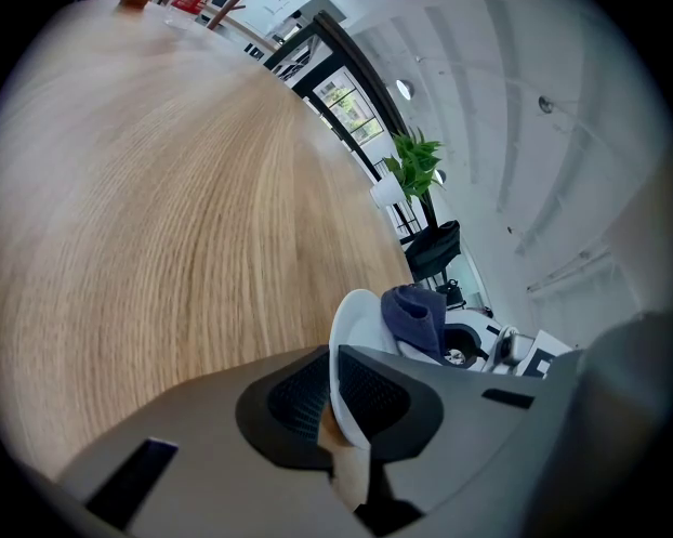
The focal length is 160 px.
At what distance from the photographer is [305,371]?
7.4 centimetres

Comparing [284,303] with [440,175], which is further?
[440,175]

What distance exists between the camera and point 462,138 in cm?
301.8

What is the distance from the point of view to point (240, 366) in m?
0.06

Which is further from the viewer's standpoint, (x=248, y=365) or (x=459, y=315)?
(x=459, y=315)

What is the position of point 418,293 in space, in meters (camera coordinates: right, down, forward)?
(0.091, 0.028, 0.171)

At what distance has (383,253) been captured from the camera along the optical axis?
13.60 inches

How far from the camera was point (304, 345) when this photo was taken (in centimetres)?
9.7

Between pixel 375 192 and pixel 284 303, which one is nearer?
pixel 284 303

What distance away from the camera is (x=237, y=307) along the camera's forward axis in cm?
7.2

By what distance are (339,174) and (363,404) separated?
0.34 m

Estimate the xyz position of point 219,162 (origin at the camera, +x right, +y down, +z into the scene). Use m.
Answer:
(-0.080, -0.073, 0.085)

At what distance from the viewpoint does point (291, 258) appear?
4.59 inches

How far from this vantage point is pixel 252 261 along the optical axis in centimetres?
8.9

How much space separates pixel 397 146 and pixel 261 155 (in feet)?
1.56

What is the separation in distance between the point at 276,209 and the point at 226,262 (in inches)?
2.50

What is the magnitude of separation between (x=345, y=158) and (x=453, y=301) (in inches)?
133.51

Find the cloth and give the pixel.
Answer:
(416,318)
